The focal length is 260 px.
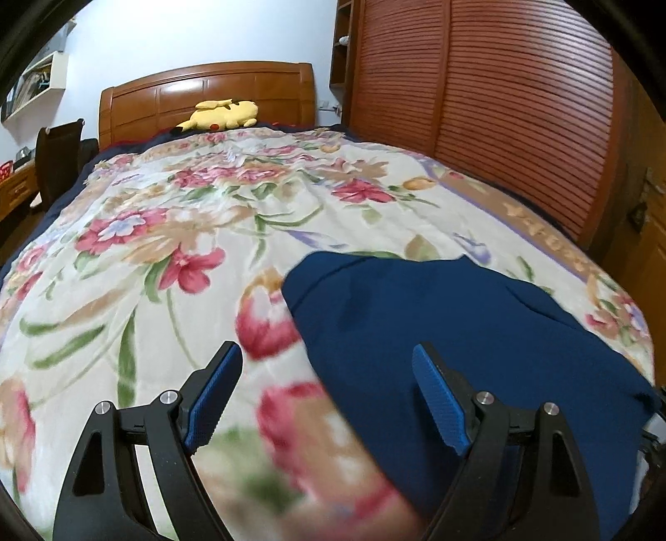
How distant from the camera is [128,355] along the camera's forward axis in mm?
180

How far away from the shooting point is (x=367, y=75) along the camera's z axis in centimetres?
104.2

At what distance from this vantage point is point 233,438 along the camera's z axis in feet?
0.476

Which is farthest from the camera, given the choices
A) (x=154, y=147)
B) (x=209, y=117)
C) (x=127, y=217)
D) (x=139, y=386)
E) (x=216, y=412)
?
(x=209, y=117)

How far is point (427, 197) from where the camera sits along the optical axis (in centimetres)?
52.8

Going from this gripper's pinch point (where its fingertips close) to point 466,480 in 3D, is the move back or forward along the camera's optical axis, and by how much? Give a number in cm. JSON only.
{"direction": "back", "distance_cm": 8.9}

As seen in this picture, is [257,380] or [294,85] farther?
[294,85]

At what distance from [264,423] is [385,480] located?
0.092 meters

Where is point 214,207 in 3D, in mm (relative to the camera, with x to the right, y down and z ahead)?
(-210, -135, 438)

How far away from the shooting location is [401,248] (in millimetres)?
355

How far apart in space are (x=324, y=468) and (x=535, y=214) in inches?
26.10

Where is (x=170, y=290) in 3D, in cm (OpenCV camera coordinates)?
(-17.8, 1.2, 25.6)

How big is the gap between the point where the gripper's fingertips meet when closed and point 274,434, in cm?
8.3

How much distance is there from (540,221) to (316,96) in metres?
1.628

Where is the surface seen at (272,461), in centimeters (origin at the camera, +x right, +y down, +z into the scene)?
(-3.5, 11.9, 13.6)

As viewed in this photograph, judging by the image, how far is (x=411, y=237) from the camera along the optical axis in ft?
1.245

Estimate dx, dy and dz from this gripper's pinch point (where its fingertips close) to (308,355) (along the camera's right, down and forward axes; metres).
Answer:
(-0.014, 0.026, 0.069)

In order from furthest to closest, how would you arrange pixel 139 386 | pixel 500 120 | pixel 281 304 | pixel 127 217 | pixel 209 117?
pixel 209 117 → pixel 500 120 → pixel 127 217 → pixel 281 304 → pixel 139 386

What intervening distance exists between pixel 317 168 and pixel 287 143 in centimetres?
47.5

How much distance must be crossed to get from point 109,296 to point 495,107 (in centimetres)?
103.3

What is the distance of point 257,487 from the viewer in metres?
0.119

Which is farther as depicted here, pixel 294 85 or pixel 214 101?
pixel 294 85

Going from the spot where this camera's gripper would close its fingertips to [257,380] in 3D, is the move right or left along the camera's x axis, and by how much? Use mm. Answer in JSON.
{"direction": "left", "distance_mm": 54}

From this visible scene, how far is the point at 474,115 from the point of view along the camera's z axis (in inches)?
24.93

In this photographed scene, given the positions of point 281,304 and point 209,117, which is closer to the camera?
point 281,304

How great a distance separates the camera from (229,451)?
0.447 feet

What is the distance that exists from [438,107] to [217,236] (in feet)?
3.009
